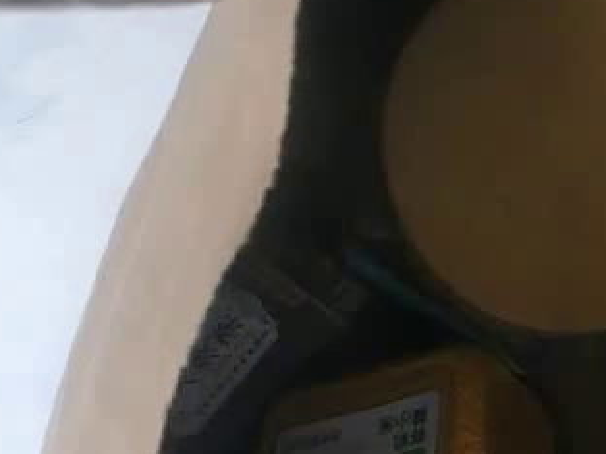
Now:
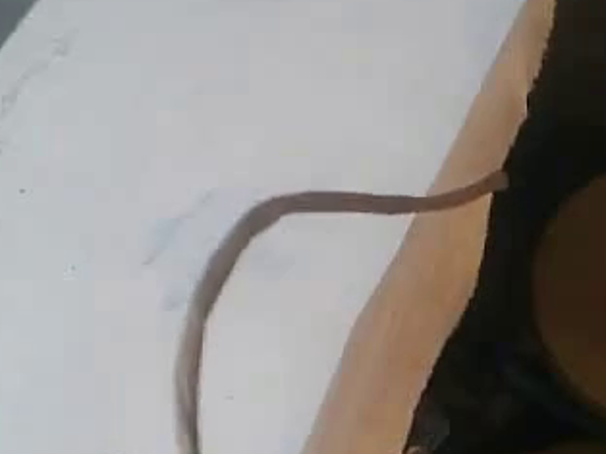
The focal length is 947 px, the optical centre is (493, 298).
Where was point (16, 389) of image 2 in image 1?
out of view
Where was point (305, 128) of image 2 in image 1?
out of view
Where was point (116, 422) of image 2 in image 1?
out of view
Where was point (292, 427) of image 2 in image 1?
[67, 325]
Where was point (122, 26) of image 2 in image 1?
out of view
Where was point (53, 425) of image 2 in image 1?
out of view
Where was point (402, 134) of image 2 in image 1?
out of view
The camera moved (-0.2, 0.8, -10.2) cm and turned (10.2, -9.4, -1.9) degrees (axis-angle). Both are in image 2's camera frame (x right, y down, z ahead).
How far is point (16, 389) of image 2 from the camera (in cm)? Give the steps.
In image 1: out of view, so can't triangulate
Depth ≈ 52.6 cm
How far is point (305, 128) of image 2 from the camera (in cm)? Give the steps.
In image 1: out of view, so can't triangulate
Depth ≈ 55.7 cm
